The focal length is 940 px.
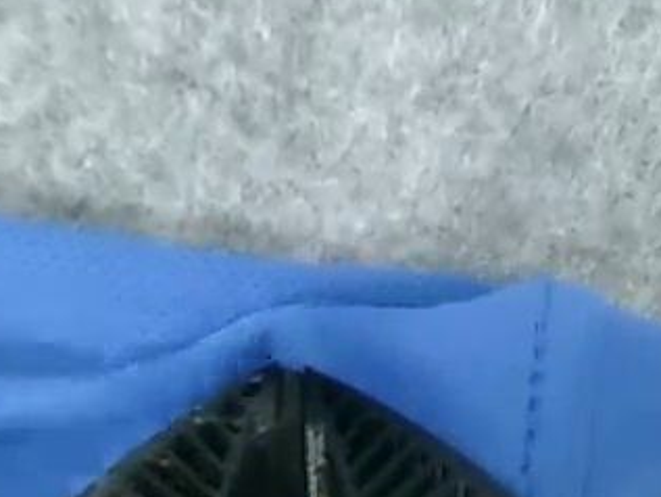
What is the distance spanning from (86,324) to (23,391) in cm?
1.3

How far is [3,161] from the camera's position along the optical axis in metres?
0.138

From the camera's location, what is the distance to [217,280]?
0.134 metres

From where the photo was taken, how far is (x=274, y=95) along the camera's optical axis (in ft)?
0.447

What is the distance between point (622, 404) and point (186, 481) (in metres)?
0.061

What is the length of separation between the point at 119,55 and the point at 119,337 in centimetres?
4.0

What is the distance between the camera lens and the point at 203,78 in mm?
136

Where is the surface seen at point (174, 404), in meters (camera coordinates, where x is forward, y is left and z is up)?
(0.135, 0.022, -0.022)

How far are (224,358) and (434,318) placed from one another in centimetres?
3.0

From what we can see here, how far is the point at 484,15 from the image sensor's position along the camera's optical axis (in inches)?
5.30

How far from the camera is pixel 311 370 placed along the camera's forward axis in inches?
5.21

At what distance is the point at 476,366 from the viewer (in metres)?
0.130

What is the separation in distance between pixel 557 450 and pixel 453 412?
0.015 metres

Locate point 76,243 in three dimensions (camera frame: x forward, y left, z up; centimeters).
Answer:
(13.4, 3.6, 0.1)

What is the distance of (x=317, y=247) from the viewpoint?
0.138 meters

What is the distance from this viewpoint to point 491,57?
0.135 meters

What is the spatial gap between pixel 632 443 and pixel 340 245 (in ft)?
0.163

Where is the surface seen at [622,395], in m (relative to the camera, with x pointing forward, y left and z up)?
(0.130, -0.040, -0.020)
